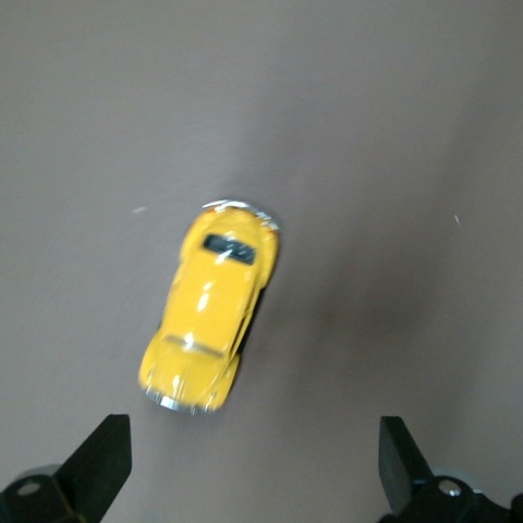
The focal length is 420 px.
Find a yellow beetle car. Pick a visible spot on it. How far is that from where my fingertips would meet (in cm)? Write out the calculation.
Where the fingertips would meet: pixel (257, 425), depth ≈ 16.4 cm
Yellow beetle car: pixel (191, 359), depth ≈ 19.9 cm
Forward = object depth - fingertip depth = 19.9 - 16.4 = 3.5 cm
Right of the fingertips ≈ -3.3 cm
Down from the fingertips ≈ -1.8 cm
Total distance = √(forward² + right² + down²) = √(3.5² + (-3.3)² + (-1.8)²) = 5.1 cm
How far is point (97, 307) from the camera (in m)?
0.226
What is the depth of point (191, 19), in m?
0.219
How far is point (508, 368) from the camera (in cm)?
23.8
